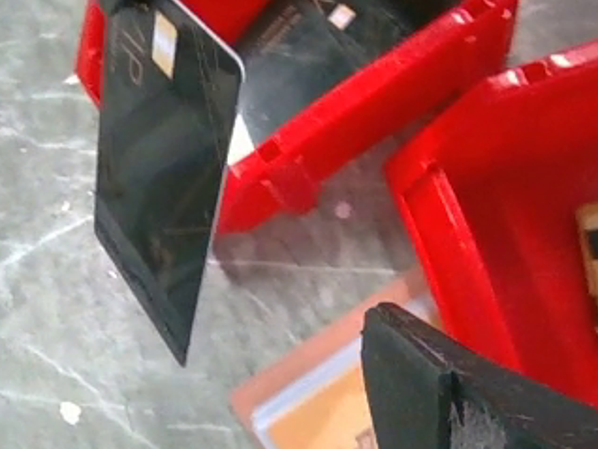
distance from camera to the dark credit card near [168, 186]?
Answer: Around 16.0 centimeters.
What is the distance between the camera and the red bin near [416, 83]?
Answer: Around 29.1 centimeters.
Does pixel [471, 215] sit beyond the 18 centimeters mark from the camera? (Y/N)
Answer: Y.
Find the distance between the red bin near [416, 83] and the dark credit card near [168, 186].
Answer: Around 15.7 centimeters.
